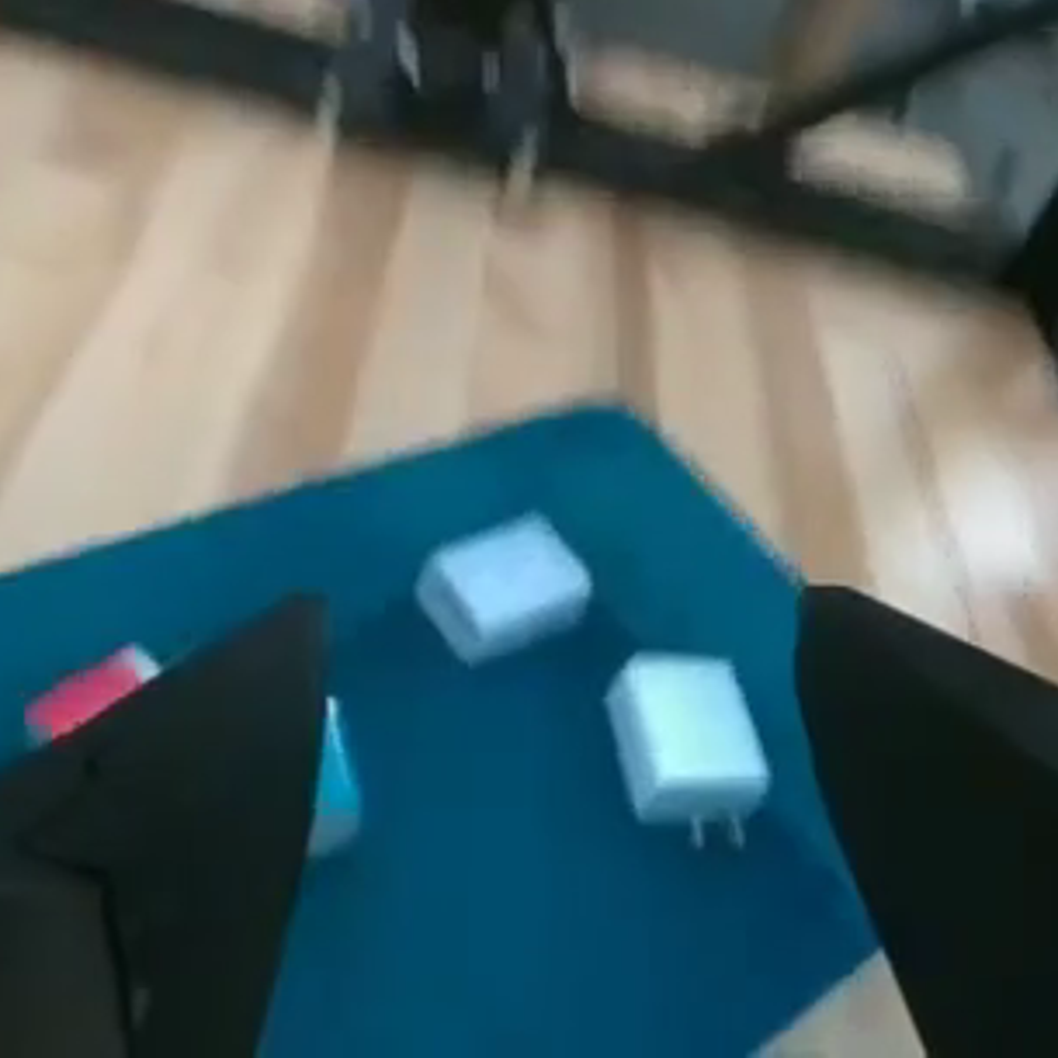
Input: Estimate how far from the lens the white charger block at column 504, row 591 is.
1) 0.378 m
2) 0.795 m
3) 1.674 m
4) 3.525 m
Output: 1
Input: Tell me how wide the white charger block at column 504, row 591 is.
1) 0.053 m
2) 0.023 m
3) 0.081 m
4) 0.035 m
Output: 1
